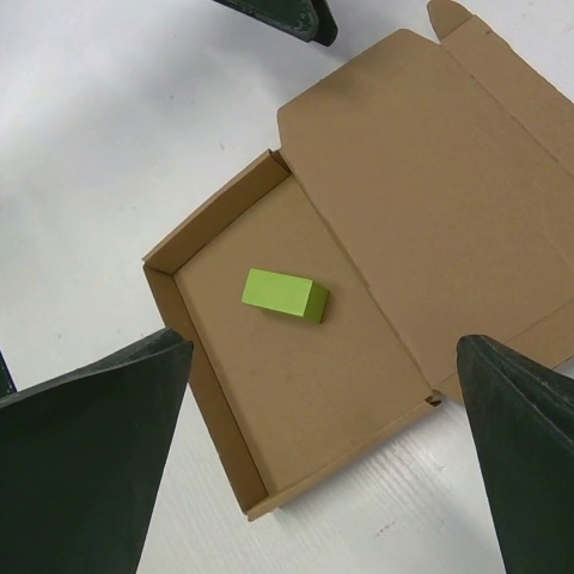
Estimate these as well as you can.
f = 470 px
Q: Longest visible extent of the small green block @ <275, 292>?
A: It comes to about 0.05 m.
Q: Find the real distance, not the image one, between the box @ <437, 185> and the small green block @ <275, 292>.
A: Approximately 0.12 m.
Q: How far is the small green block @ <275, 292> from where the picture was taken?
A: That's 0.31 m.
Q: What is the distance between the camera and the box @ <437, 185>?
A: Maybe 0.28 m.
